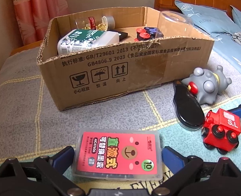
The scene depth at the torn cardboard box located at column 120, row 72 is 177mm.
The scene depth at pixel column 203, row 186 is 52mm.
The scene depth at the red-labelled plastic case located at column 117, row 154 is 138mm.
The scene depth at pixel column 217, row 63 is 299mm.
The scene depth at pixel column 99, row 89 is 184mm.
